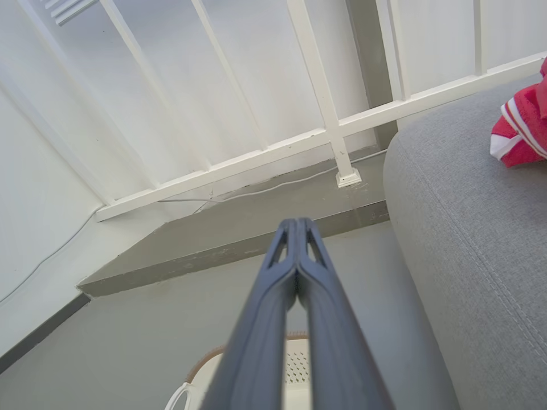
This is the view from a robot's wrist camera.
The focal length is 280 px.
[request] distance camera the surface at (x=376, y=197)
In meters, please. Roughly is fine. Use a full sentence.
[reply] The surface at (x=376, y=197) has a depth from the camera of 0.74 m.
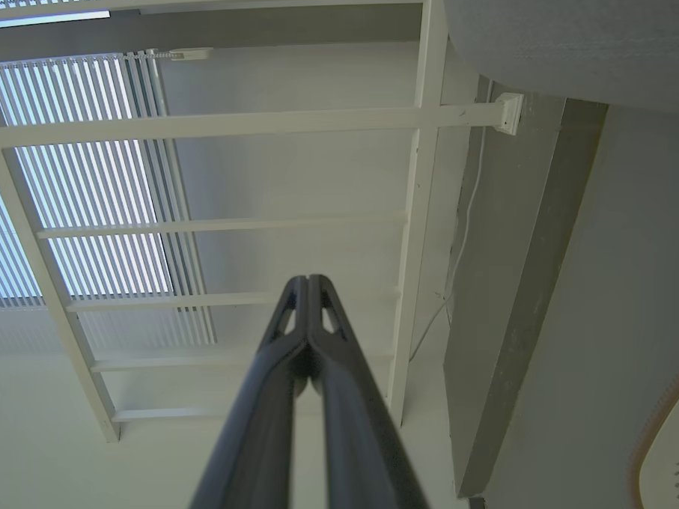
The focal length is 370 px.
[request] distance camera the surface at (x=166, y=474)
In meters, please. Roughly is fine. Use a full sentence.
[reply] The surface at (x=166, y=474) has a depth from the camera of 1.05 m.
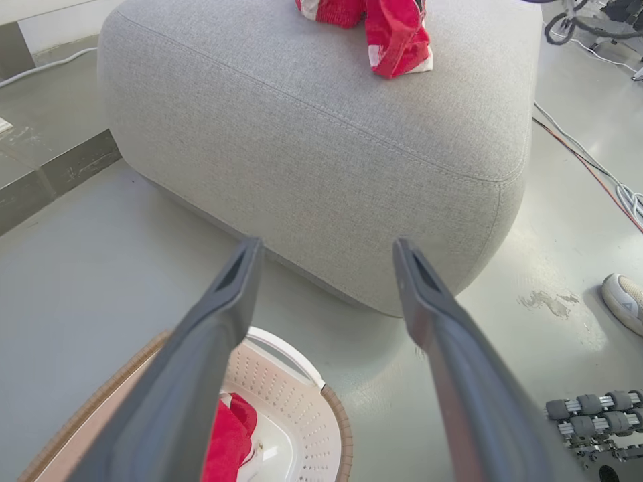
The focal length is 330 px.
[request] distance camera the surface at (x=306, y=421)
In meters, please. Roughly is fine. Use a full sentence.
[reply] The surface at (x=306, y=421) has a depth from the camera of 0.39 m.
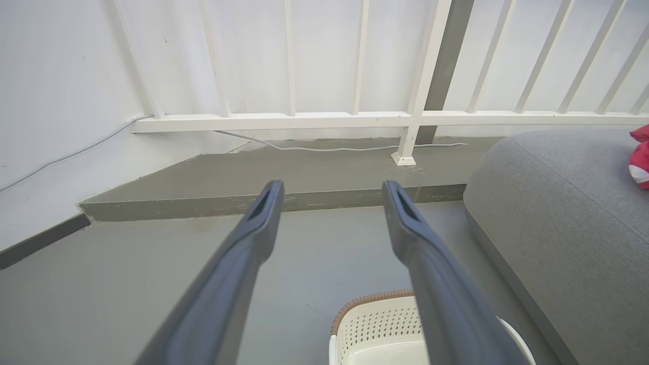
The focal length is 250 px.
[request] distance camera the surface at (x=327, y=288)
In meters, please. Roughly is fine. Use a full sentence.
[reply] The surface at (x=327, y=288) has a depth from the camera of 0.59 m.
